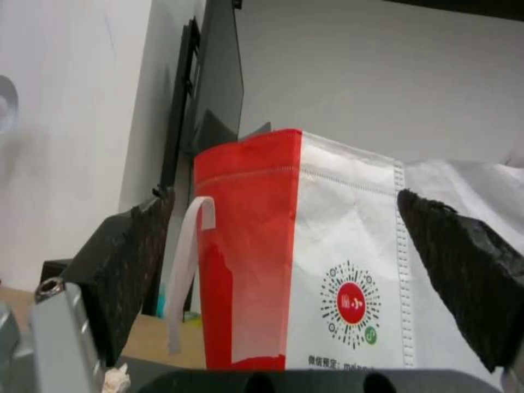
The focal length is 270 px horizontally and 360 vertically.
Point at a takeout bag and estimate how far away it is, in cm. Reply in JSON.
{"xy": [295, 230], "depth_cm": 20.6}
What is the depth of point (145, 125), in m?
0.958
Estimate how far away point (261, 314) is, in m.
0.202
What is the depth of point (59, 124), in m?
0.877
